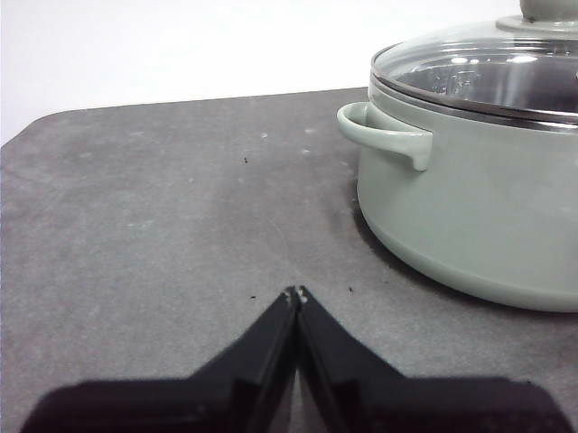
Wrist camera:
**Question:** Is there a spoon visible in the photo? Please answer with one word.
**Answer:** No

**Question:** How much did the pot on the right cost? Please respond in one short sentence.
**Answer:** The price of the pot cannot be determined from the photo.

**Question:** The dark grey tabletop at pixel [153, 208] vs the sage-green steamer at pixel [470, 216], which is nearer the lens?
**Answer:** The nearer one is the sage-green steamer.

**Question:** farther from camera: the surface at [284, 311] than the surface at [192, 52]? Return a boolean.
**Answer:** False

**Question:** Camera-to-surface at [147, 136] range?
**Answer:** It's 23.9 in away.

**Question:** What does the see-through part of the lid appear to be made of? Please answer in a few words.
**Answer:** Clear glass

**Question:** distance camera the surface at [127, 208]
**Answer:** Its depth is about 16.7 in.

